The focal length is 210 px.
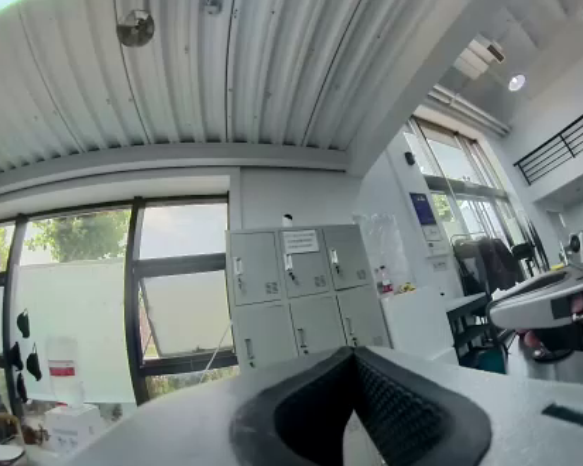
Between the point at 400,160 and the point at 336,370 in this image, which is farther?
the point at 400,160

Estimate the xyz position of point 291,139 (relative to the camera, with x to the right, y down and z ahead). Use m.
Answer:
(-0.027, -0.953, 2.120)

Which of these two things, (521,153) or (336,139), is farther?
(521,153)

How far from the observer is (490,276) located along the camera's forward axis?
171.1 centimetres

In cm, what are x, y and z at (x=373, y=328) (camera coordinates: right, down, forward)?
(49.1, 60.5, 118.8)

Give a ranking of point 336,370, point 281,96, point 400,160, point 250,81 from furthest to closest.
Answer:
point 400,160
point 281,96
point 250,81
point 336,370

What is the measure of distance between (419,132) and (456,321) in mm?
3686

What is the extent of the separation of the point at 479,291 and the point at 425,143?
3021 millimetres

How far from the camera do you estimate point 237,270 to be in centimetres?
123.9

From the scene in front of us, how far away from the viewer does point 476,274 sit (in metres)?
1.832

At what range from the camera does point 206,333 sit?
1.782 meters

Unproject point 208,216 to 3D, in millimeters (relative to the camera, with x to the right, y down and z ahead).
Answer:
(-849, -166, 2211)

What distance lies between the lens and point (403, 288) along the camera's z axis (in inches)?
53.01

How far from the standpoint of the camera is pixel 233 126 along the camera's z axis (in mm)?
1899

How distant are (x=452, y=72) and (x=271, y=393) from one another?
19.688ft

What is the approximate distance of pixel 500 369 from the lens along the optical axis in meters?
0.921

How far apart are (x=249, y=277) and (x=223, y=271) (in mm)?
876

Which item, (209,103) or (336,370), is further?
(209,103)

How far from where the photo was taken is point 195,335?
176.9 cm

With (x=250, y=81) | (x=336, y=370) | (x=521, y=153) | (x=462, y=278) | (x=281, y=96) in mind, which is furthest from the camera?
(x=521, y=153)

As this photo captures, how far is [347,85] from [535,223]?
18.771ft

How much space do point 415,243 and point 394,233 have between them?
2.122 ft

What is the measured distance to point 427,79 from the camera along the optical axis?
3.949 feet
